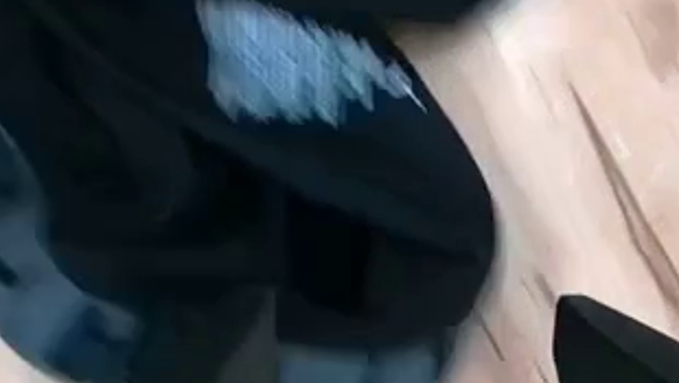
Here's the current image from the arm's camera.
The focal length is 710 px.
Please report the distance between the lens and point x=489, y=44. 247 mm.
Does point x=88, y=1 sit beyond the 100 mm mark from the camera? Yes.
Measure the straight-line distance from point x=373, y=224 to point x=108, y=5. 102 mm.
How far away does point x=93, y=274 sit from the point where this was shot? 210 mm.
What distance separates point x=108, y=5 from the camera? 213 mm.
